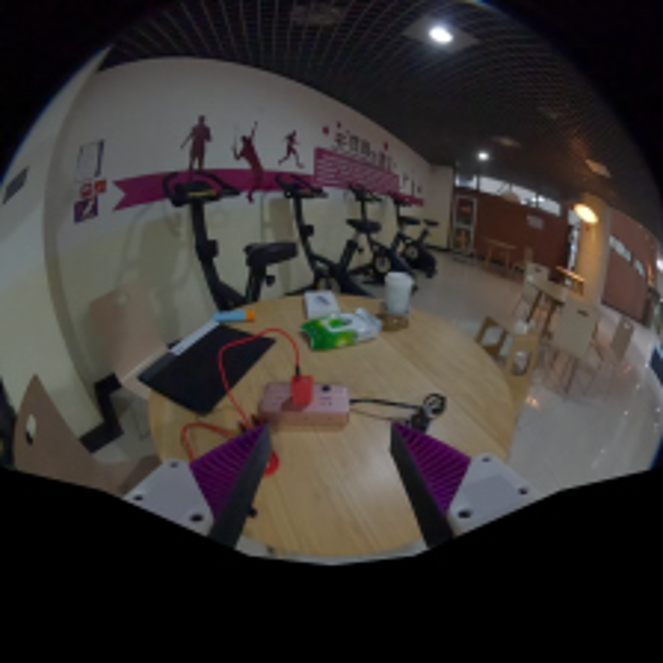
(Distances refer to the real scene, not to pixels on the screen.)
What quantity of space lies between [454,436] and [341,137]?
3.597 meters

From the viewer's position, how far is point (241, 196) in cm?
198.7

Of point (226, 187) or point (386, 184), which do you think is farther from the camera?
point (386, 184)

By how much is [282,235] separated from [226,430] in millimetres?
2488

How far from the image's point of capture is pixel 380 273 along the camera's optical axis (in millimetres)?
3455

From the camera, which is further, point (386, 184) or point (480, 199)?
point (480, 199)

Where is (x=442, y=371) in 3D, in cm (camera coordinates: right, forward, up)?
(27.5, 60.0, -10.2)

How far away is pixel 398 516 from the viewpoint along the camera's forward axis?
28.5 cm

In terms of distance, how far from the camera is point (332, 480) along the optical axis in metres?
0.345

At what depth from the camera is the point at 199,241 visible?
146.4 centimetres

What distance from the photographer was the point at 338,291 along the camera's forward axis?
94.14 inches

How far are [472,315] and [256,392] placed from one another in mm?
3158

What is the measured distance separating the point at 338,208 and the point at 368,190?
2.682 feet

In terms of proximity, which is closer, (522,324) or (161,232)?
(161,232)

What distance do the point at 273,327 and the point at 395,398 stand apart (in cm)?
43.1

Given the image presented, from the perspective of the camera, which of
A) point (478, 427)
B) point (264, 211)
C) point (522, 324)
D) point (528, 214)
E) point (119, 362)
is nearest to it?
point (478, 427)

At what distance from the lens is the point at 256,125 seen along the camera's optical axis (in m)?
1.732

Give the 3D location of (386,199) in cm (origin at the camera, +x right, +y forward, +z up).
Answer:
(98.4, 420.5, 237.2)

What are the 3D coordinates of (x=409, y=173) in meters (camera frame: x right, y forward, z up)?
(1.721, 4.761, 3.476)

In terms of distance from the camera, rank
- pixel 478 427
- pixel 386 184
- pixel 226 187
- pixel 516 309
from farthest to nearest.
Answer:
pixel 386 184 → pixel 516 309 → pixel 226 187 → pixel 478 427

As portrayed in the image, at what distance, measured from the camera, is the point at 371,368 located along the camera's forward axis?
23.97 inches

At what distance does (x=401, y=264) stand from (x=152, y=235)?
109.72 inches

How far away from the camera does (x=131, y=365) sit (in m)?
1.041
